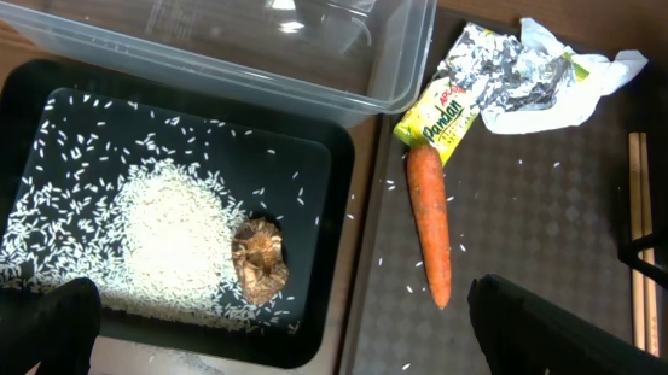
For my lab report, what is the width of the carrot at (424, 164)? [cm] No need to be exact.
~2cm.
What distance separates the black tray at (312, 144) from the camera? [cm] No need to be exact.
~34cm.
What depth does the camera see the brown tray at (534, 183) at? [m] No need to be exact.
~0.36m.
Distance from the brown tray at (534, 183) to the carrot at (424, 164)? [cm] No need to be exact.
~12cm.
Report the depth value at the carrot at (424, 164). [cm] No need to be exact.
~32cm.
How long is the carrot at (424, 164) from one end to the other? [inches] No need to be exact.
~5in.
